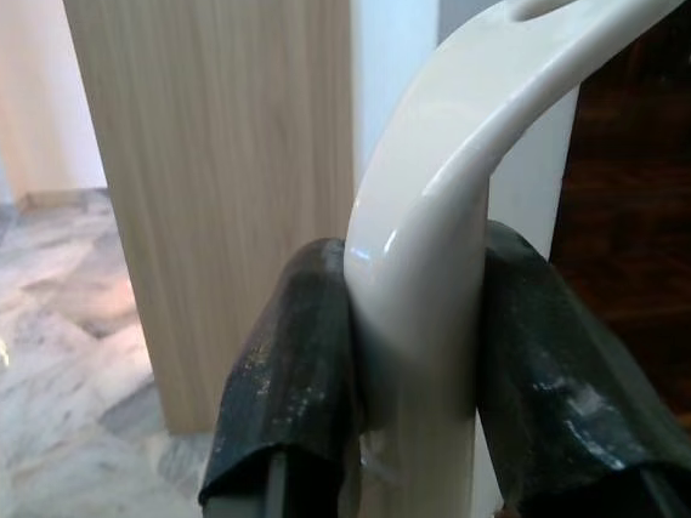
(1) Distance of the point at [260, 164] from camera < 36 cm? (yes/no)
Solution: No
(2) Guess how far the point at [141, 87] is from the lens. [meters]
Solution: 0.806 m
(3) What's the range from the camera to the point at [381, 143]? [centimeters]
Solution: 7.2 cm
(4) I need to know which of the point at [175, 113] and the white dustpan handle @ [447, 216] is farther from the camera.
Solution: The point at [175, 113]
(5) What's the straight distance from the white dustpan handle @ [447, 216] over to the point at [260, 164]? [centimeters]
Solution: 84.3 cm
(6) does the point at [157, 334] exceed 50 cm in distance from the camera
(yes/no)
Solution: Yes
